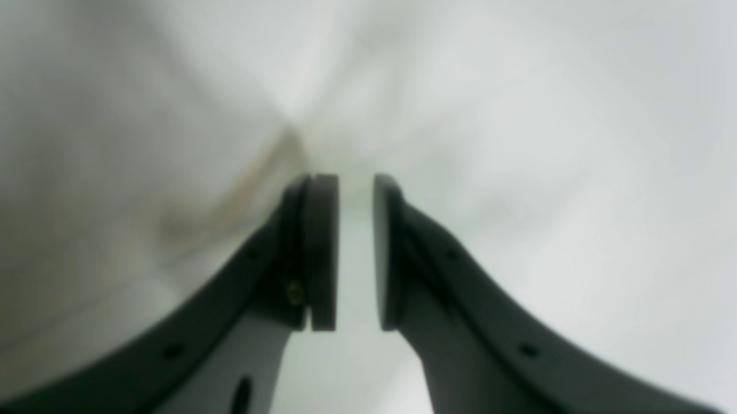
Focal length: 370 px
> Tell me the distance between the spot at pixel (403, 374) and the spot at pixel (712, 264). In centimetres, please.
16.8 centimetres.
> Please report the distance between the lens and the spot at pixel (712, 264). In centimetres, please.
19.2 centimetres.
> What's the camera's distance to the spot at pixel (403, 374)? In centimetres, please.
16.8 centimetres.
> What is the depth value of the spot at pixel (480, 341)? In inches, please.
2.4 inches.
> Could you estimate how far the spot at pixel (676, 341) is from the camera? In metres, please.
0.186 metres.
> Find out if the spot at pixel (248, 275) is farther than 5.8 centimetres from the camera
Yep.
